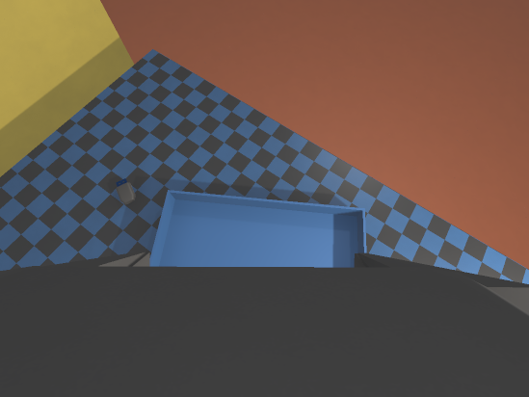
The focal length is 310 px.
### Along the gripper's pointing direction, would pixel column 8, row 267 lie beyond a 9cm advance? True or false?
true

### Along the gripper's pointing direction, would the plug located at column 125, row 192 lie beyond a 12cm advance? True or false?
true

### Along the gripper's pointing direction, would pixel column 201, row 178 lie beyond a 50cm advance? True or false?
false

